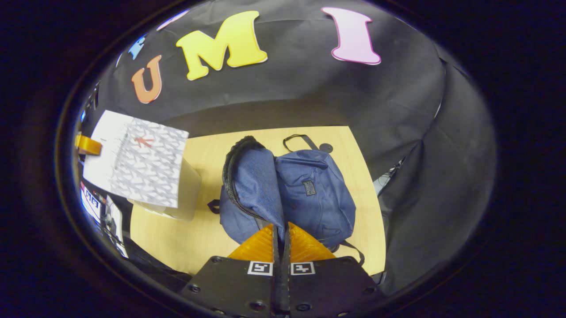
the point at (250, 248) distance from lens (cm)	9
camera depth of the point at (309, 254) (cm)	9
line length the open bag at (287, 194) to the point at (383, 136) (cm)	60
extra camera distance the point at (309, 96) compared to the open bag at (287, 194) (cm)	8
the point at (372, 83) distance to camera (cm)	38
